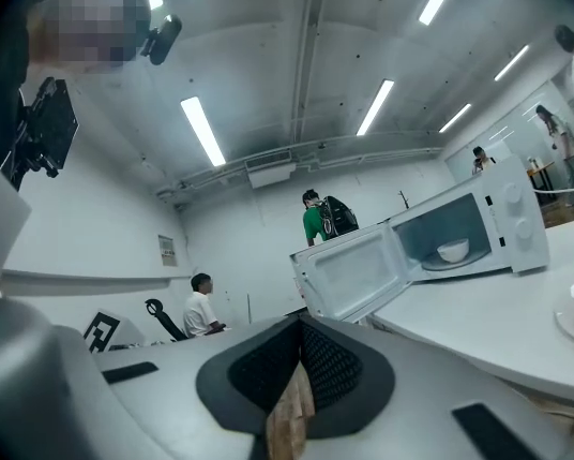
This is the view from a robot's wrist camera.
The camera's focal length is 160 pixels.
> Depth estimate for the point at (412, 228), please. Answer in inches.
Around 22.1 in.
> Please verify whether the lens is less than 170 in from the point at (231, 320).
Yes.
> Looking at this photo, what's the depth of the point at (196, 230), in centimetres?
Around 353.4 cm.
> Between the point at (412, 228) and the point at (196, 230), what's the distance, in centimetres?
Approximately 396.9 cm.
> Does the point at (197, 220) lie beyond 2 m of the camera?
Yes.
